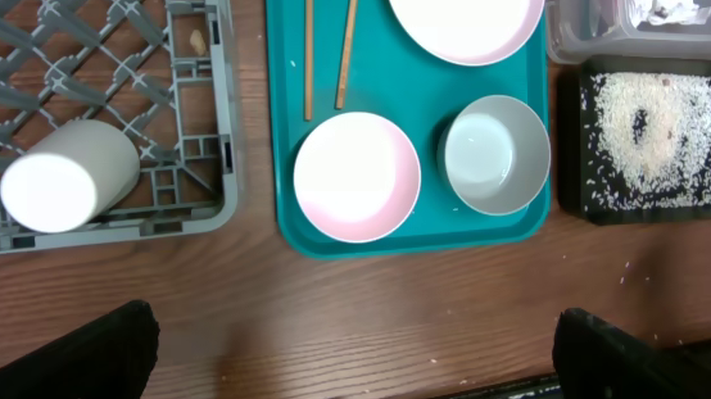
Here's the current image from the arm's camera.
The approach depth from the fingertips to the white cup @ (x=67, y=176) is about 17.2 centimeters.
Compared with the jaws, the white cup @ (x=67, y=176) is off to the left.
